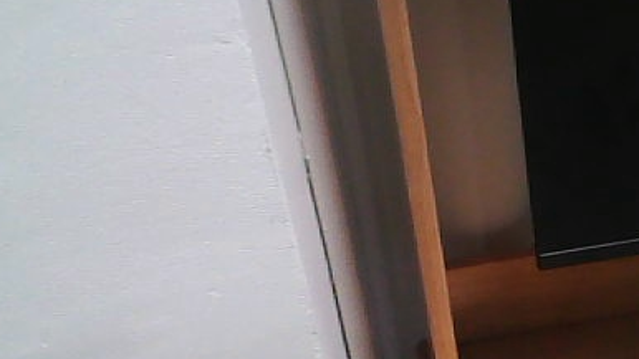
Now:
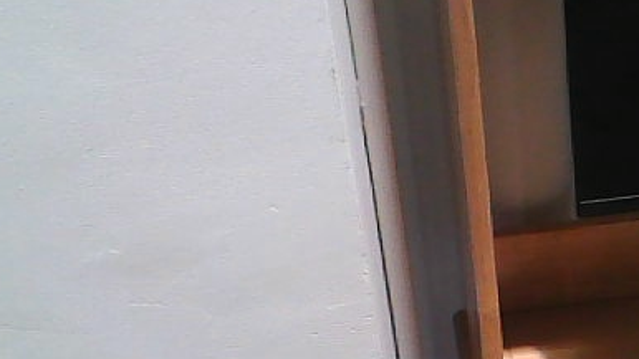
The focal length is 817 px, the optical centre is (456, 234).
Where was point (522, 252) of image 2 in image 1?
[481, 282]
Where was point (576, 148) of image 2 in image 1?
[535, 197]
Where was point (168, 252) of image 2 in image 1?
[103, 344]
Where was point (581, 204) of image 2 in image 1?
[541, 253]
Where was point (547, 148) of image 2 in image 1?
[505, 175]
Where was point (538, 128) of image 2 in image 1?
[496, 155]
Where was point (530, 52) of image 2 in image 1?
[484, 78]
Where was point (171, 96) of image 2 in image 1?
[94, 187]
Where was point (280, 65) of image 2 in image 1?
[212, 148]
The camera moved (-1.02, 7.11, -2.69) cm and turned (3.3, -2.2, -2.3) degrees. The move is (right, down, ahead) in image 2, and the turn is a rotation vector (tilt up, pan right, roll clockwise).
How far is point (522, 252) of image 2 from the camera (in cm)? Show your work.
In image 1: (481, 282)
Lens distortion: small
Corrected for the turn = (481, 282) rotated by (-3.3, 2.2, 2.3) degrees = (510, 331)
Parallax in y = 331 − 252 = 79 px
Pixels from centre = 331 − 234 = 97 px
Depth = (focal length × move down − pixels from centre × move ahead) / parallax = (817 × 7.11 − 97 × (-2.69)) / 79 = (5808.87 − (-260.93)) / 79 = 6069.8 / 79 = 76.8 cm
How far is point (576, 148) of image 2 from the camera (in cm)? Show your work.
In image 1: (535, 197)
Lens distortion: small
Corrected for the turn = (535, 197) rotated by (-3.3, 2.2, 2.3) degrees = (567, 248)
Parallax in y = 248 − 148 = 100 px
Pixels from centre = 248 − 234 = 14 px
Depth = (focal length × move down − pixels from centre × move ahead) / parallax = (817 × 7.11 − 14 × (-2.69)) / 100 = (5808.87 − (-37.66)) / 100 = 5846.53 / 100 = 58.5 cm
